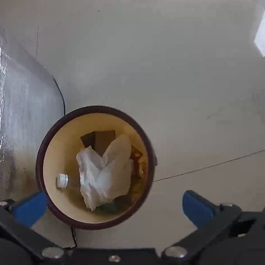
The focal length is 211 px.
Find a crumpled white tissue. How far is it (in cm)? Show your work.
Position in the image: (103, 176)
Opposite edges: (80, 182), (133, 163)
Size in pixels = √((133 - 80)² + (182 - 163)²) = 56 px
Physical size ≈ 13.0 cm
Distance from the camera = focal length × physical size / size in pixels = 211 × 13.0 / 56 = 49.0 cm
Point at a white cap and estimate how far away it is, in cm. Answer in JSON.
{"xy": [62, 180], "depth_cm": 46.7}
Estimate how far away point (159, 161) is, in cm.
64.5
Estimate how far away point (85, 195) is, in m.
0.47
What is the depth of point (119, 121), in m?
0.45
